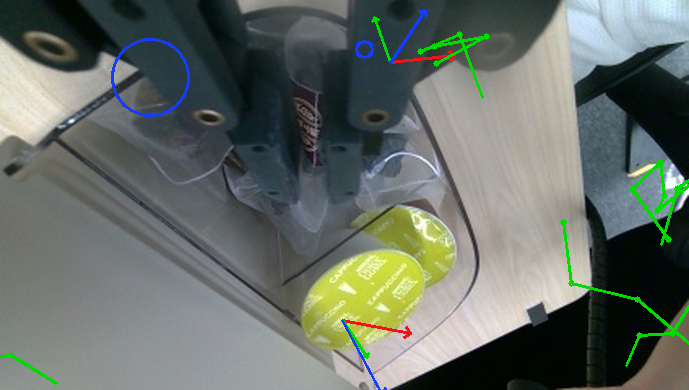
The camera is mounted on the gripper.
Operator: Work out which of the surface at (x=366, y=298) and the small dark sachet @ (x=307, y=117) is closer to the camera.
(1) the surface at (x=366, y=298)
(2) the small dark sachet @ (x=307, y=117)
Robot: (2)
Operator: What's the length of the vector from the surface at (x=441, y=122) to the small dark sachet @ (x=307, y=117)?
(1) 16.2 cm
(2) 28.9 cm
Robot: (1)
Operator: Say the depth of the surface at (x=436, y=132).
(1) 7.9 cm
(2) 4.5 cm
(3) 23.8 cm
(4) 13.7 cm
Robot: (3)
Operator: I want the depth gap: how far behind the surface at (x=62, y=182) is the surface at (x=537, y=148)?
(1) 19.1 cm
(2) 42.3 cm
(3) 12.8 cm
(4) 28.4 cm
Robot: (1)
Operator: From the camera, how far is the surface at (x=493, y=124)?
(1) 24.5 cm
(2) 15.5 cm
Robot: (1)
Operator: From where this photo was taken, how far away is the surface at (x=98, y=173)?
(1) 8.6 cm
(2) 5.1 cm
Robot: (1)
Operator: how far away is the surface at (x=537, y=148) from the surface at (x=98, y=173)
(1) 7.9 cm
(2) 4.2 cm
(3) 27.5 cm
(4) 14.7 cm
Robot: (3)
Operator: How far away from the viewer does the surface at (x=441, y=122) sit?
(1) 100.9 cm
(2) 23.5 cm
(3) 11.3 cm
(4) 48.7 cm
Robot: (2)
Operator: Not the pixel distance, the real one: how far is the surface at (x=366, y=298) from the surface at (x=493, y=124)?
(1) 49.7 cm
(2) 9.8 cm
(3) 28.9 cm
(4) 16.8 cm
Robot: (4)
